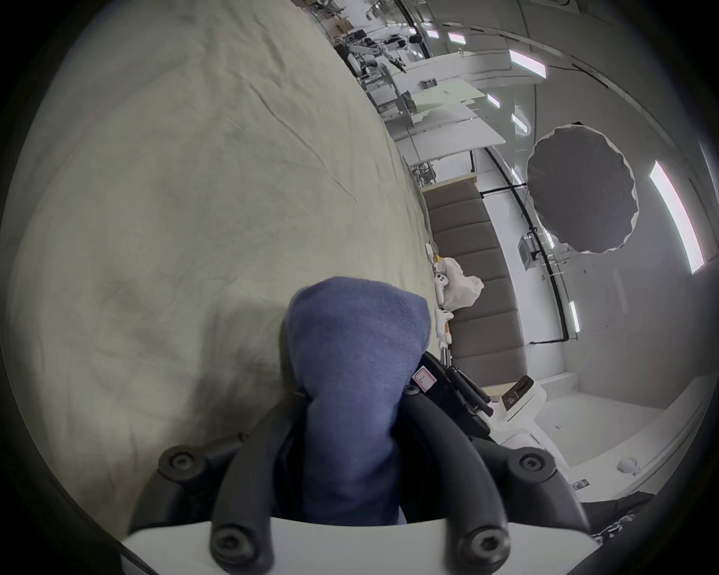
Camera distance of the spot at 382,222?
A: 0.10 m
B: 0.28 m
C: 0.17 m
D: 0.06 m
B
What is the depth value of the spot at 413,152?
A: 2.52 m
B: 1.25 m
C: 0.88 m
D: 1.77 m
A
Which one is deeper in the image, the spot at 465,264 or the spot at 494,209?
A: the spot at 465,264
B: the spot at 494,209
B
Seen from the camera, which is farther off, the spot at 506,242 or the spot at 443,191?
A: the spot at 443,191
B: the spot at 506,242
B
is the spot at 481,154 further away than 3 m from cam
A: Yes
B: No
A
